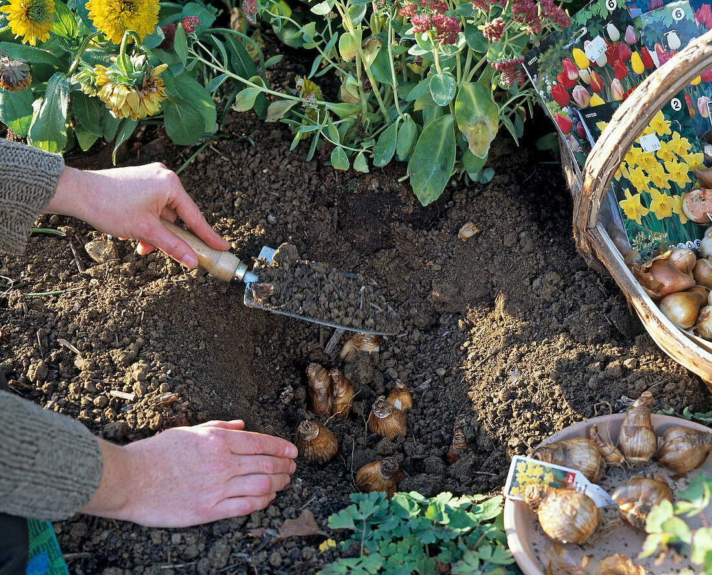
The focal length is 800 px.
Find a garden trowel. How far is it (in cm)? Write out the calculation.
Pixel: (241, 272)
Edge pixels: (162, 221), (388, 333)
Size in the image = sqrt((388 - 162)^2 + (333 - 221)^2) = 252 px
Real size: about 23.5 cm
Distance = focal length * real size / size in the image = 800 * 23.5 / 252 = 74.6 cm
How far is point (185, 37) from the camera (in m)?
0.761
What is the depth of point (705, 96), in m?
0.753
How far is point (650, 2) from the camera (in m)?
0.741
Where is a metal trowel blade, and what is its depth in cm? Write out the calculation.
Pixel: (258, 305)
Edge pixels: (246, 277), (392, 334)
Size in the image = sqrt((392 - 246)^2 + (334 - 277)^2) = 157 px
Real size: about 14.8 cm
Distance = focal length * real size / size in the image = 800 * 14.8 / 157 = 75.4 cm
